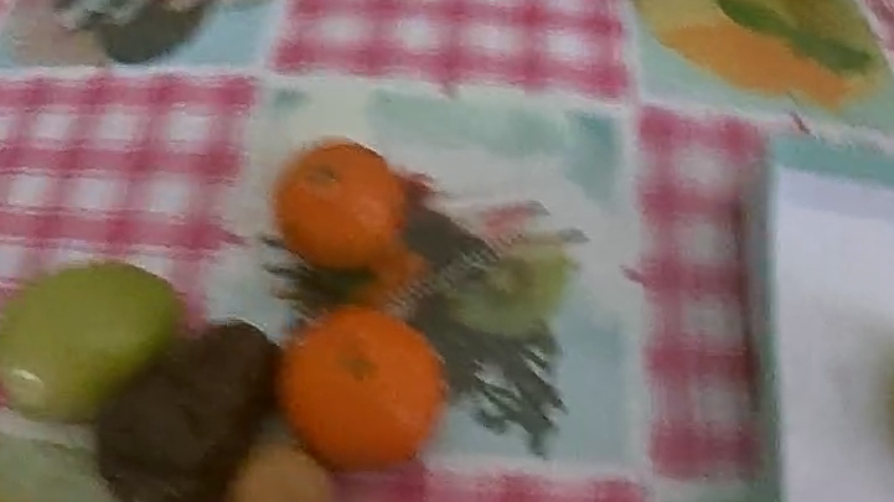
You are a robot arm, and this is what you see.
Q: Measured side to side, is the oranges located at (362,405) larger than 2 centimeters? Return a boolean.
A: True
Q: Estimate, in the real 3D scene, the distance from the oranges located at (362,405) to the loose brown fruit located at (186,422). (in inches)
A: About 1.6 inches apart.
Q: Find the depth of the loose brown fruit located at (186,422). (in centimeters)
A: Maybe 16.4 centimeters.
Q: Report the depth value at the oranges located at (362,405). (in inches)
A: Roughly 6.6 inches from the viewpoint.
